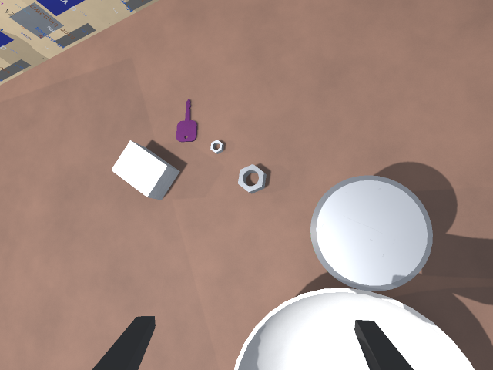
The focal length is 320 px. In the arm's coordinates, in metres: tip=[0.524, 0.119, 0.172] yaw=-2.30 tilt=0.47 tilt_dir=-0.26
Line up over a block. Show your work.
Block: at (145, 171)
Where the gripper would land: (294, 275)
Error right in the picture ~ -0.154 m
Error up in the picture ~ 0.105 m
Picture right, in the arm's axes = (cos(yaw), sin(yaw)) = (cos(-2.30), sin(-2.30)) = (-0.666, -0.746)
Picture up, in the arm's axes = (-sin(yaw), cos(yaw)) = (0.746, -0.666)
Move = error right * picture right + error up * picture up = -0.154 * (-0.666, -0.746) + 0.105 * (0.746, -0.666) = (0.181, 0.045) m
New position = tip + move = (0.524, 0.119) + (0.181, 0.045) = (0.705, 0.164) m
Distance to move = sqrt(0.181**2 + 0.045**2) = 0.187 m
Lined up before moving (within 0.02 m)? 0.187 >= 0.02, so no
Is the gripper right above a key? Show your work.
Key: at (187, 127)
Where the gripper would land: (294, 275)
Error right in the picture ~ -0.119 m
Error up in the picture ~ 0.160 m
Picture right, in the arm's axes = (cos(yaw), sin(yaw)) = (cos(-2.30), sin(-2.30)) = (-0.666, -0.746)
Picture up, in the arm's axes = (-sin(yaw), cos(yaw)) = (0.746, -0.666)
Move = error right * picture right + error up * picture up = -0.119 * (-0.666, -0.746) + 0.160 * (0.746, -0.666) = (0.199, -0.018) m
New position = tip + move = (0.524, 0.119) + (0.199, -0.018) = (0.723, 0.101) m
Distance to move = sqrt(0.199**2 + (-0.018)**2) = 0.200 m
Lined up (within 0.02 m)? 0.200 >= 0.02, so no
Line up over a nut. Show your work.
Nut: at (246, 173)
Where the gripper would land: (294, 275)
Error right in the picture ~ -0.047 m
Error up in the picture ~ 0.103 m
Picture right, in the arm's axes = (cos(yaw), sin(yaw)) = (cos(-2.30), sin(-2.30)) = (-0.666, -0.746)
Picture up, in the arm's axes = (-sin(yaw), cos(yaw)) = (0.746, -0.666)
Move = error right * picture right + error up * picture up = -0.047 * (-0.666, -0.746) + 0.103 * (0.746, -0.666) = (0.108, -0.034) m
New position = tip + move = (0.524, 0.119) + (0.108, -0.034) = (0.632, 0.085) m
Distance to move = sqrt(0.108**2 + (-0.034)**2) = 0.113 m
Lined up before moving (within 0.02 m)? 0.113 >= 0.02, so no
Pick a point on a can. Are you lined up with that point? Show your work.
Can: at (371, 233)
Where the gripper would land: (294, 275)
Error right in the picture ~ 0.060 m
Error up in the picture ~ 0.042 m
Picture right, in the arm's axes = (cos(yaw), sin(yaw)) = (cos(-2.30), sin(-2.30)) = (-0.666, -0.746)
Picture up, in the arm's axes = (-sin(yaw), cos(yaw)) = (0.746, -0.666)
Move = error right * picture right + error up * picture up = 0.060 * (-0.666, -0.746) + 0.042 * (0.746, -0.666) = (-0.009, -0.073) m
New position = tip + move = (0.524, 0.119) + (-0.009, -0.073) = (0.515, 0.046) m
Distance to move = sqrt((-0.009)**2 + (-0.073)**2) = 0.074 m
Lined up (within 0.02 m)? 0.074 >= 0.02, so no
